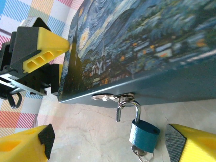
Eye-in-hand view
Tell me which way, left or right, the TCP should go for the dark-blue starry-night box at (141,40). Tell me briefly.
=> right
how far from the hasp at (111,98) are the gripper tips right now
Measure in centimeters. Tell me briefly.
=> 2.3 centimetres in a straight line.
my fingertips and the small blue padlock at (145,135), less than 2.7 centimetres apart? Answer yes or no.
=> no
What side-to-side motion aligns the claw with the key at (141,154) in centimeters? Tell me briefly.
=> Should be 3.4 centimetres right.
